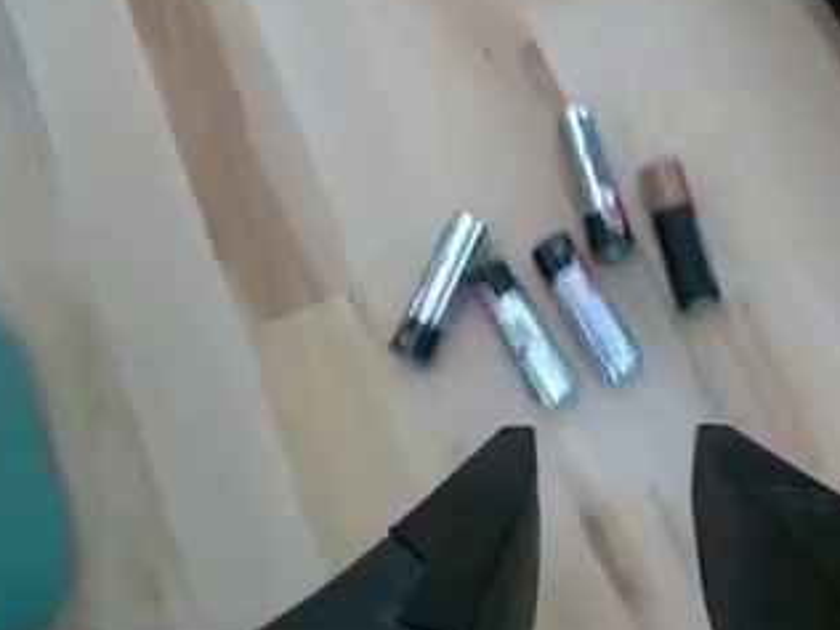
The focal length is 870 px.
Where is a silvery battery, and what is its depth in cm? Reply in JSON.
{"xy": [535, 354], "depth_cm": 26.2}
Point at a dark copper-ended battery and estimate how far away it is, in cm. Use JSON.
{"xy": [665, 192], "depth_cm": 27.4}
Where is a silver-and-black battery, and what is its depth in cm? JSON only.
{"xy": [596, 322], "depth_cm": 26.3}
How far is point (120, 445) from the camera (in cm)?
28.2
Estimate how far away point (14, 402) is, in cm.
27.0
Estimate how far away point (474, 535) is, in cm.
7.5
